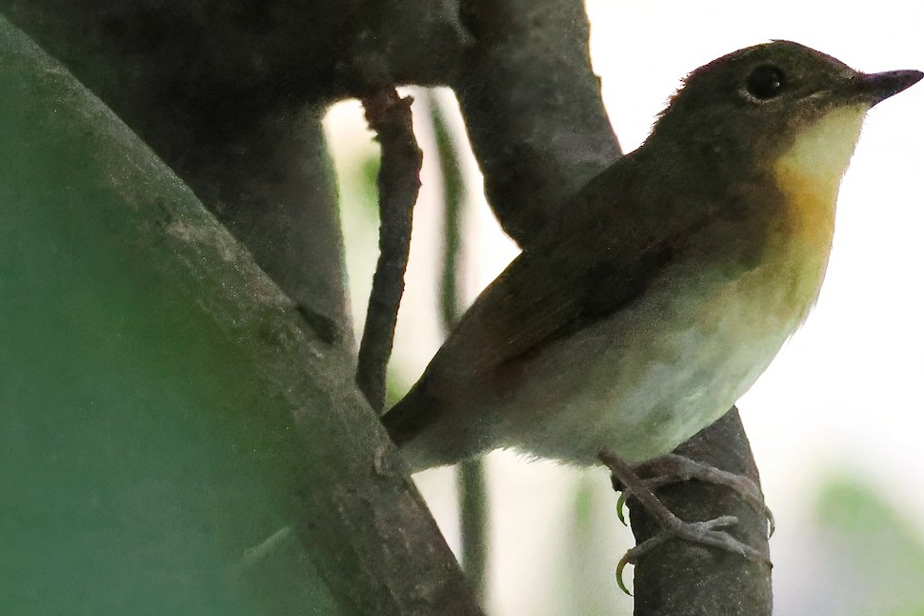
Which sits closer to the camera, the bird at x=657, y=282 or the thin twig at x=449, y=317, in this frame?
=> thin twig
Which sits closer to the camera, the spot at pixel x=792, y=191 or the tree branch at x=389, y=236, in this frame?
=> tree branch at x=389, y=236
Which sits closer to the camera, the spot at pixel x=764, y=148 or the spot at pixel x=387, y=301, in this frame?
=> spot at pixel x=387, y=301
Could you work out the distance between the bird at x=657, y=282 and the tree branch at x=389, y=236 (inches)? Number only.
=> 2.8
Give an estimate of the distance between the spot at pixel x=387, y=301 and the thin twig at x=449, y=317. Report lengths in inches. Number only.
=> 0.4
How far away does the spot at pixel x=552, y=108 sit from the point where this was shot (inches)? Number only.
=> 15.5
